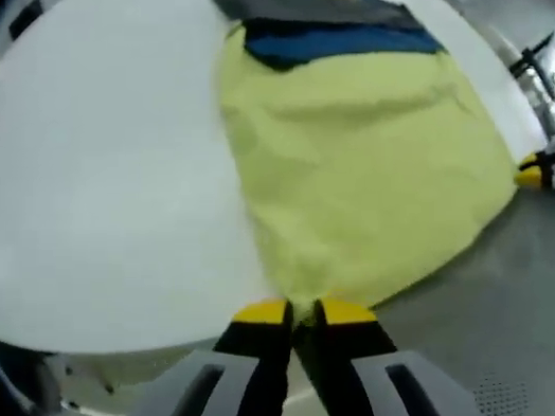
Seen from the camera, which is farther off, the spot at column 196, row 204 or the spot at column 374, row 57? The spot at column 374, row 57
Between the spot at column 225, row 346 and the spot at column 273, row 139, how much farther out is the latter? 0.066 metres
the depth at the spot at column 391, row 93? 0.169 metres
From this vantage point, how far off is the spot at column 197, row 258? 0.124 metres
